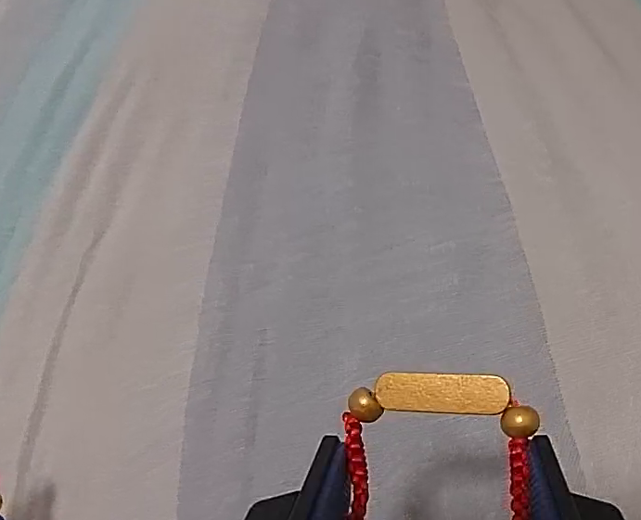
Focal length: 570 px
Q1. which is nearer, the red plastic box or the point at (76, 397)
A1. Can't see any red plastic box

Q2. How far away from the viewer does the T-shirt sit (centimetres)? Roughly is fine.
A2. Can't see any T-shirt

Q3. Locate a gold bar and estimate the distance from the camera (centimetres).
A3. (442, 394), 12 cm

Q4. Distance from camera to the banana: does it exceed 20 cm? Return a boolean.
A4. Not in the image

